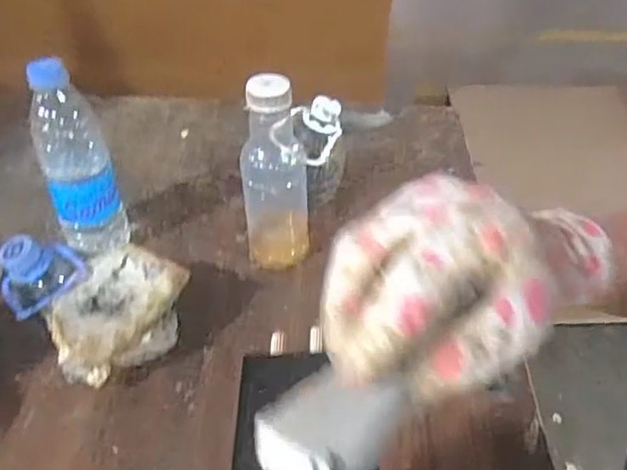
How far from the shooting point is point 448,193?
238 mm

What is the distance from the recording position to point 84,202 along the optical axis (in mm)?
618

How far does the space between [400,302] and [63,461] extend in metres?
0.405

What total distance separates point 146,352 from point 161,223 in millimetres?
183

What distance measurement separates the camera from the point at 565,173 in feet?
6.186

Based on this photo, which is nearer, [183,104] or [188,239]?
[188,239]

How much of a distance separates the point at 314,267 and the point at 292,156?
12.1cm

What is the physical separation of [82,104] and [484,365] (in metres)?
0.494

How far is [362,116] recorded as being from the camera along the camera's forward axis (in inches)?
33.32

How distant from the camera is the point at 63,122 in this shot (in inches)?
23.13

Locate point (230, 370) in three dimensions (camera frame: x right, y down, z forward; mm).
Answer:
(-73, 120, 557)

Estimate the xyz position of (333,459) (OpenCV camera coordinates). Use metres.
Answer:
(0.007, 0.069, 0.191)

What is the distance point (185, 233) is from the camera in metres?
0.692

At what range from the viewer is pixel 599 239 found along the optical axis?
0.288m

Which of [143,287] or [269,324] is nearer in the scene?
[143,287]

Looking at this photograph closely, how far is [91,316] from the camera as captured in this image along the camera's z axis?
1.733 feet

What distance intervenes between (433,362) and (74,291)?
1.340 ft

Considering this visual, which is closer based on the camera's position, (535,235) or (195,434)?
(535,235)

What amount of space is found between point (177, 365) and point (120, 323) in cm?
6.9

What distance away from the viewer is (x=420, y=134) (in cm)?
83.0

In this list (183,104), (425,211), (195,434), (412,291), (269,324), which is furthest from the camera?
(183,104)

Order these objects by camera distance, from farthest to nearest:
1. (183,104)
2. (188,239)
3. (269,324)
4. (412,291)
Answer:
(183,104) > (188,239) > (269,324) > (412,291)

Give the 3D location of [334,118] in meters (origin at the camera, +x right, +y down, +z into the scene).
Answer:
(0.023, -0.128, 0.653)
